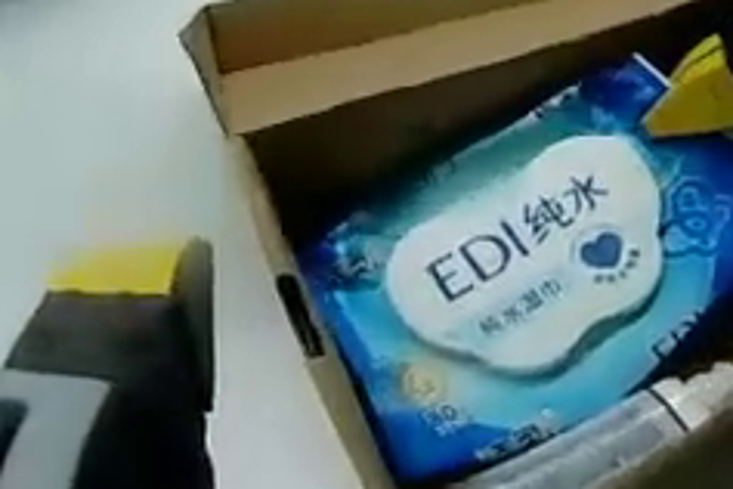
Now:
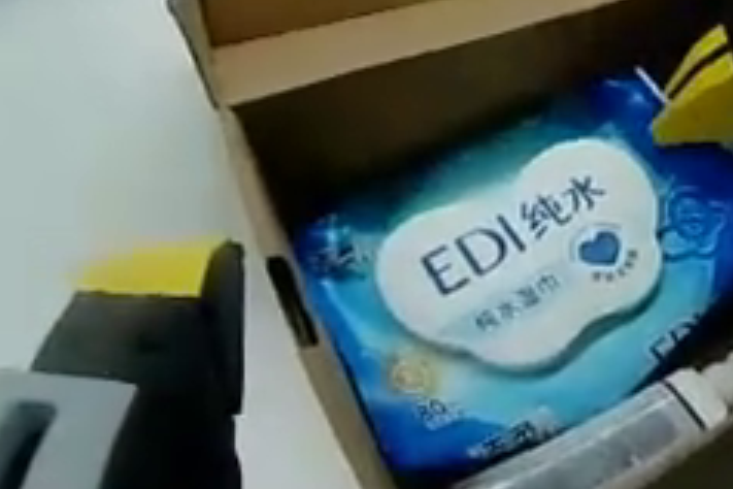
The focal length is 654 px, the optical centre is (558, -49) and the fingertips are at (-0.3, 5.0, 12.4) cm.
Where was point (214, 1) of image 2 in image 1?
[223, 29]
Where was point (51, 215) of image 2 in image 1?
[66, 234]
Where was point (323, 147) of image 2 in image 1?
[331, 159]
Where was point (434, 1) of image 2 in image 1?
[440, 25]
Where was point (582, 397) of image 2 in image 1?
[585, 399]
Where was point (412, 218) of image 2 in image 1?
[419, 226]
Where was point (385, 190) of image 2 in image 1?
[392, 199]
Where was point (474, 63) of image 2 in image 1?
[478, 80]
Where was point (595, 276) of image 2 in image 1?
[597, 278]
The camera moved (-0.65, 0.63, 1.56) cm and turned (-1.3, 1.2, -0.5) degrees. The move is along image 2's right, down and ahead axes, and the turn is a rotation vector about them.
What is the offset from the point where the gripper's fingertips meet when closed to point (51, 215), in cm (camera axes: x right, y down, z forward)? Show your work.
Same point in image 1: (66, 234)
Lens distortion: too large to triangulate
Estimated depth ≈ 21.4 cm
Right of the camera ≈ -23.3 cm
Down from the camera ≈ 12.1 cm
Offset = (right, down, depth) − fingertips = (-23.3, 12.1, 21.4) − (-0.3, 5.0, 12.4) = (-23.0, 7.1, 9.0) cm
Between the fingers? no
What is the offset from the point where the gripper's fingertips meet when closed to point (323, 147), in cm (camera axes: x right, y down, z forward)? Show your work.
Same point in image 1: (331, 159)
Lens distortion: too large to triangulate
Estimated depth ≈ 21.1 cm
Right of the camera ≈ -8.2 cm
Down from the camera ≈ 6.8 cm
Offset = (right, down, depth) − fingertips = (-8.2, 6.8, 21.1) − (-0.3, 5.0, 12.4) = (-7.9, 1.8, 8.7) cm
Between the fingers? no
